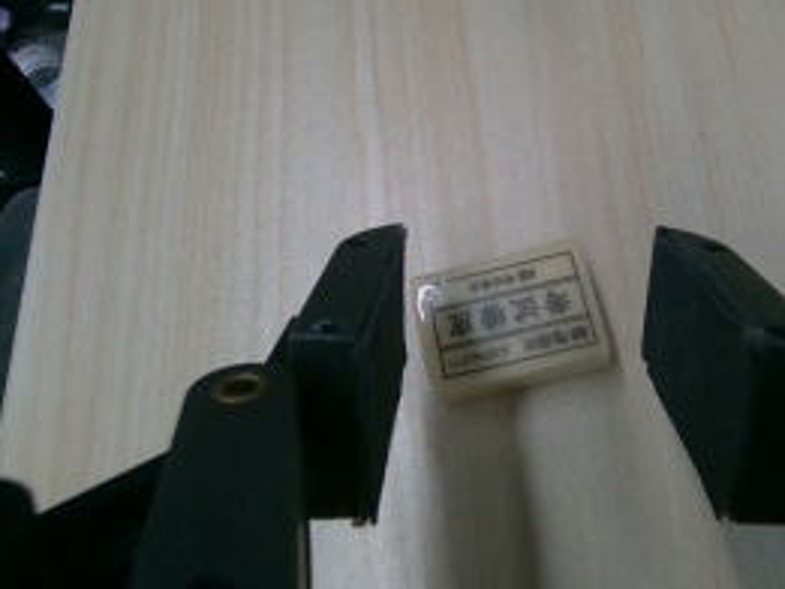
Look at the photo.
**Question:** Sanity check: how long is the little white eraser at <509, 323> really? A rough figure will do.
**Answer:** That's around 3 cm.

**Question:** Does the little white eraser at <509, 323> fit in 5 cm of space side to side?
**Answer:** yep

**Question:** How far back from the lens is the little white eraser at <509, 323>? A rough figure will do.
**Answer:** Roughly 12 cm.

